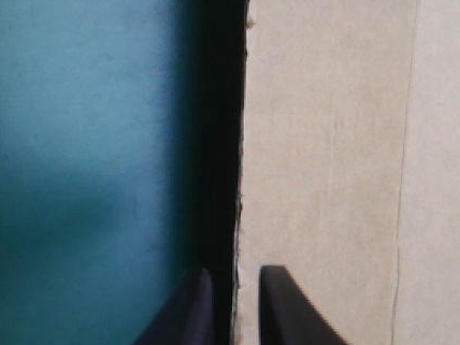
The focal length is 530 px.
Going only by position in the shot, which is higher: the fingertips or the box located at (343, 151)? the box located at (343, 151)
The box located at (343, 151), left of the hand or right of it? right
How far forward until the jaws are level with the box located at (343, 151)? about 10.0 centimetres
